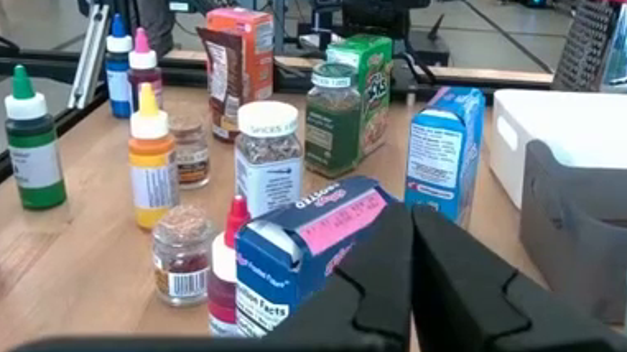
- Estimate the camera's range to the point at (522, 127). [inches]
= 18.3
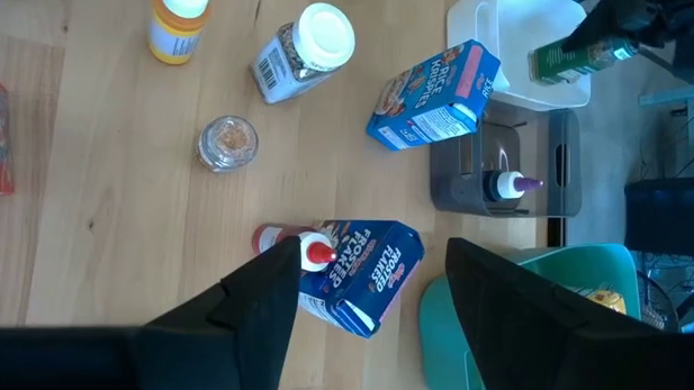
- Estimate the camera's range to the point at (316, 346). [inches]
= 14.1
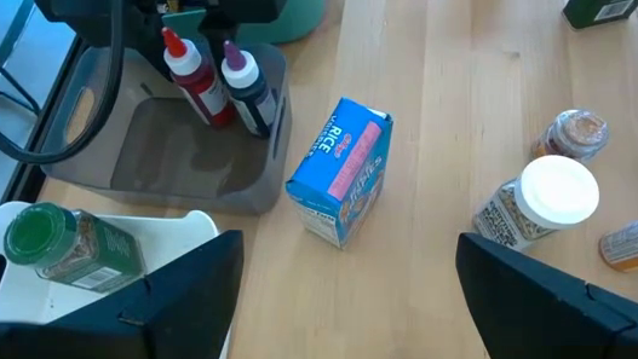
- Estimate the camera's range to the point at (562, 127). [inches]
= 12.2
